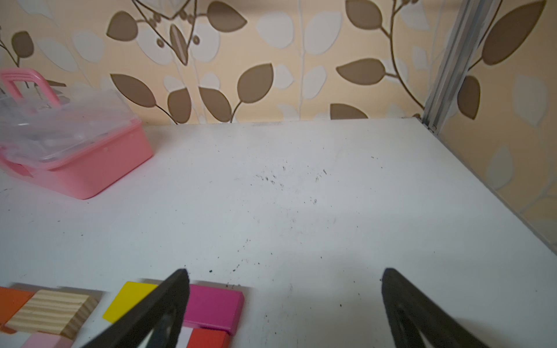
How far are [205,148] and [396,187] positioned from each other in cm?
38.4

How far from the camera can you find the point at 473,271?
19.9 centimetres

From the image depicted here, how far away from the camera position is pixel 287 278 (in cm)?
20.8

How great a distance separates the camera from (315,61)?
460 mm

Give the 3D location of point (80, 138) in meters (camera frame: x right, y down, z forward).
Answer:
(-0.324, -0.049, 0.313)

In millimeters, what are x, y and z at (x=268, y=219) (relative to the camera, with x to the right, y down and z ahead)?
(-19, 63, 271)

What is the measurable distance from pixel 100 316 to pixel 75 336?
0.78 inches

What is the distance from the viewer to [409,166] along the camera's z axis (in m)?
0.336

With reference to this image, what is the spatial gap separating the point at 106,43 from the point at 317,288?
70.4 centimetres

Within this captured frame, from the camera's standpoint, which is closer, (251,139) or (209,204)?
(209,204)

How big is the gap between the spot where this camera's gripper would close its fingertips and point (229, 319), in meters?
0.114

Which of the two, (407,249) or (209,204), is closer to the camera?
(407,249)

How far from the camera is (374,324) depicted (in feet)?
0.562

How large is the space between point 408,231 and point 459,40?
0.394m

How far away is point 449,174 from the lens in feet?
1.033

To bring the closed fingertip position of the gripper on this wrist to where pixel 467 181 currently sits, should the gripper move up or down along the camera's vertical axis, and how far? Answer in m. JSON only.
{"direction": "up", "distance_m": 0.035}

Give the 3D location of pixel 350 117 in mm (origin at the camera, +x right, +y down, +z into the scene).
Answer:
(182, -135, 522)

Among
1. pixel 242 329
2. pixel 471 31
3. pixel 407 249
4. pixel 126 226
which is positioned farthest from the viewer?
pixel 471 31

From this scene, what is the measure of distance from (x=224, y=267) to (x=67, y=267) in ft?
0.647

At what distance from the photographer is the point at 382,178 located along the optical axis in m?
0.318

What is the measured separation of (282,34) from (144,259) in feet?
1.534

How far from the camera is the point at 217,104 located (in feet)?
1.800

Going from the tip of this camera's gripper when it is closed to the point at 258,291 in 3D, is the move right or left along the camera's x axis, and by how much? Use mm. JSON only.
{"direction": "left", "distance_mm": 25}

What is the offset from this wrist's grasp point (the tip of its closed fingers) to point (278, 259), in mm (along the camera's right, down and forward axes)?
(-5, 44, 130)

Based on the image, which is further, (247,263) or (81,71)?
(81,71)

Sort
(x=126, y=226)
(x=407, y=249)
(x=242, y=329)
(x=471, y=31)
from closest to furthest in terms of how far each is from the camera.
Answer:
(x=242, y=329)
(x=407, y=249)
(x=126, y=226)
(x=471, y=31)

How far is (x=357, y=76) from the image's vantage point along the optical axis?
46.5 centimetres
